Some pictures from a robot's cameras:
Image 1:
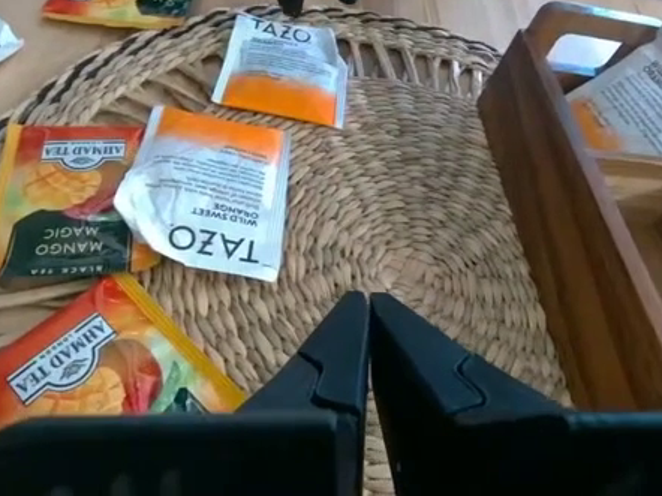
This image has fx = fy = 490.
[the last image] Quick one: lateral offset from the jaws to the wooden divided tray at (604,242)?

Close to 9.3 cm to the right.

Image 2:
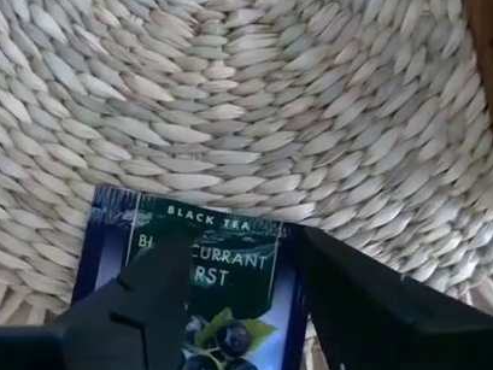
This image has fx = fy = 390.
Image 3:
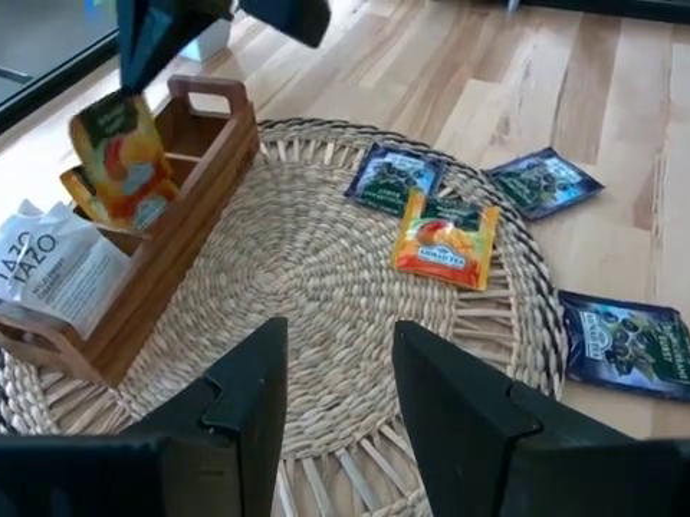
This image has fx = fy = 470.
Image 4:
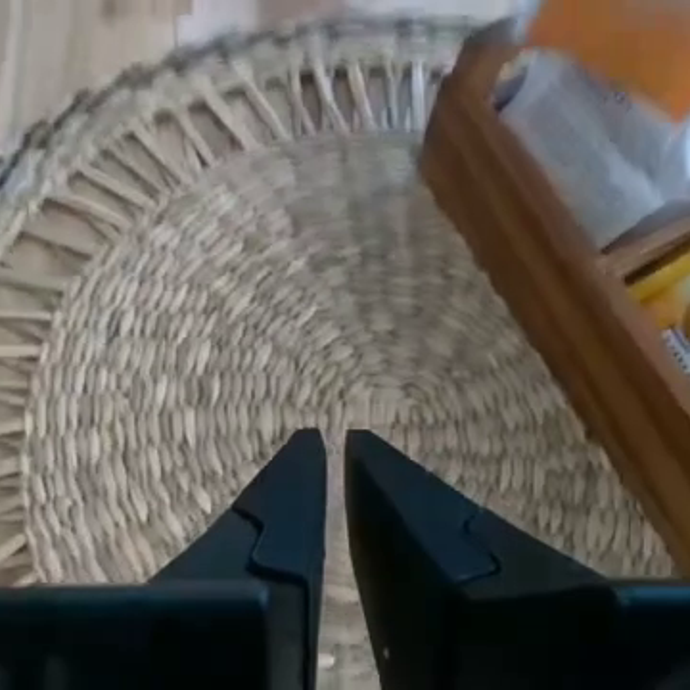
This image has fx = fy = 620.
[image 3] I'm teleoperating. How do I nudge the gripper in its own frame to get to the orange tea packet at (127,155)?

13.1 cm to the left, 1.7 cm up and 22.0 cm forward to reach the orange tea packet at (127,155).

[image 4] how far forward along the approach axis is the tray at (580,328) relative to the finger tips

Approx. 8.9 cm.

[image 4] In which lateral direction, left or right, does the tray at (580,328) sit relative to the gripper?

Right for the tray at (580,328).

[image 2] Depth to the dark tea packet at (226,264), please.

9.6 cm.

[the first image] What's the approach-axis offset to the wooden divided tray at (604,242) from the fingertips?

About 7.4 cm, forward only.

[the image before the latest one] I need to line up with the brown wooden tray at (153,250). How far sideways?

Best guess: 10.8 cm to the left.

